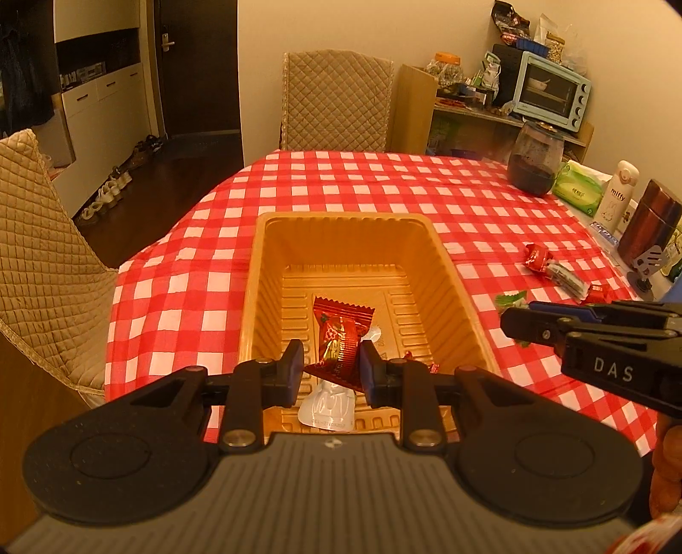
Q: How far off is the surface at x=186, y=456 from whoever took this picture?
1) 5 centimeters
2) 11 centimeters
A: 1)
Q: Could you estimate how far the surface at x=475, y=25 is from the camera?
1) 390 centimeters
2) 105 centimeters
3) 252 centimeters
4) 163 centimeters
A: 2)
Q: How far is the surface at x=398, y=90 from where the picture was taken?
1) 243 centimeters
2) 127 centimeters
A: 2)
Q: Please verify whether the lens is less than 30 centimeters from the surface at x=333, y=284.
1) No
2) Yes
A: 1)
